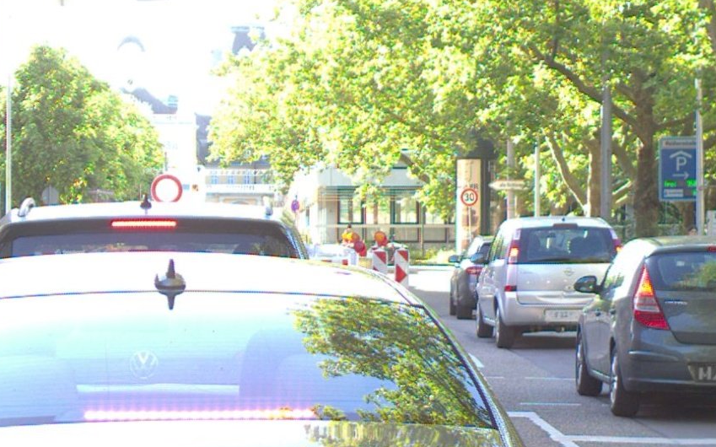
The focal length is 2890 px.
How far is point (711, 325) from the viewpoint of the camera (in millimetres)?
22732

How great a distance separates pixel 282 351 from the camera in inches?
299

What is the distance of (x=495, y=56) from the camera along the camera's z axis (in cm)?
8018

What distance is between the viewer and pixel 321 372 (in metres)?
7.56

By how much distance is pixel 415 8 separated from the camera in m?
72.0
